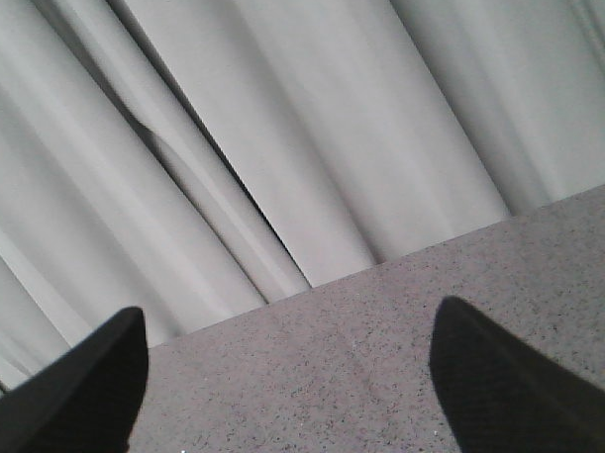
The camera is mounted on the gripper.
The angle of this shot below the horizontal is 19°.
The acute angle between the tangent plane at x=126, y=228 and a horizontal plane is 88°.
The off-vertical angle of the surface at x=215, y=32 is 1°.
